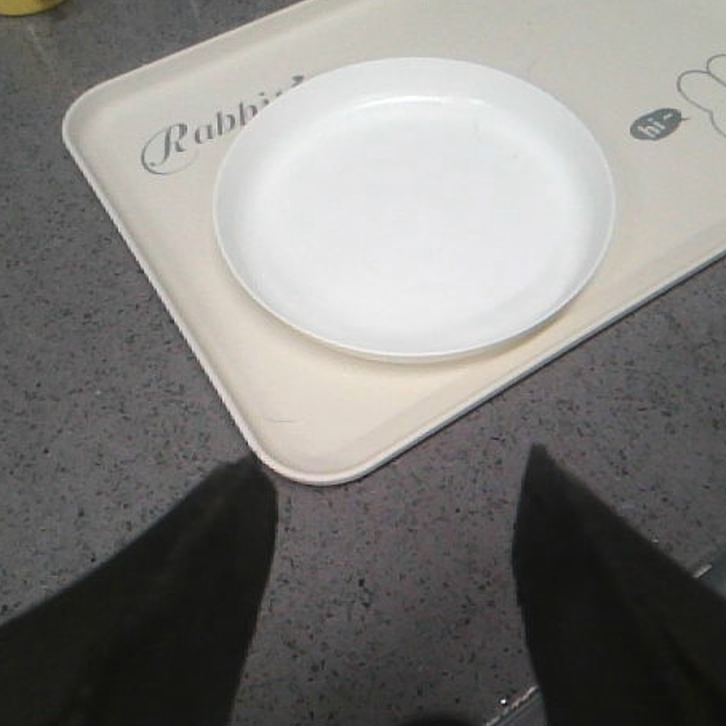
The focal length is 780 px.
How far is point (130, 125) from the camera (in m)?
0.415
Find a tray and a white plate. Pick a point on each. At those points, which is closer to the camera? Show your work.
Tray: pixel (682, 79), depth ~ 41.7 cm
White plate: pixel (414, 208), depth ~ 37.6 cm
Compare the depths: 37.6 < 41.7
Closer to the camera: white plate
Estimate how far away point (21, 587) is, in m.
0.286
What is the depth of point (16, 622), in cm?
7.6
